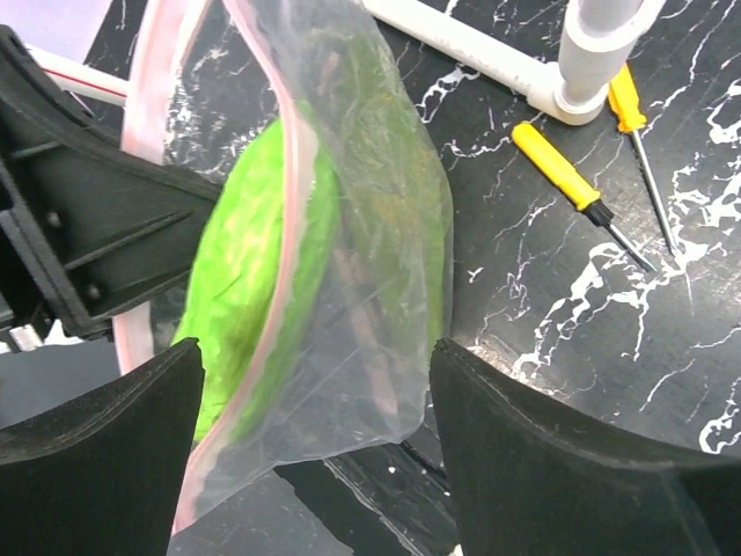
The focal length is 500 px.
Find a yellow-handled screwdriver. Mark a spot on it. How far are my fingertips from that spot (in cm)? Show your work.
Where the fingertips would meet: at (315, 347), depth: about 14.9 cm
Yellow-handled screwdriver: at (536, 147), depth: about 38.2 cm
Forward = object depth - fingertip depth = 38.2 - 14.9 = 23.3 cm
Right of the fingertips: about 16.6 cm
Down from the fingertips: about -12.3 cm
Straight-line distance = sqrt(forward^2 + right^2 + down^2) = sqrt(23.3^2 + 16.6^2 + (-12.3)^2) = 31.1 cm
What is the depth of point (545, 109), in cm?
37.2
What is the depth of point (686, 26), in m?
0.351
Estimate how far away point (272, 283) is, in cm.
15.8
